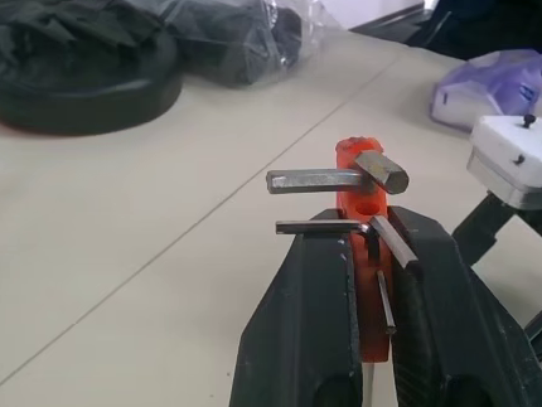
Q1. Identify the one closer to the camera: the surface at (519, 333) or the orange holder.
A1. The surface at (519, 333).

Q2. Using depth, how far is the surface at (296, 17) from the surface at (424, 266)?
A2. 545 mm.

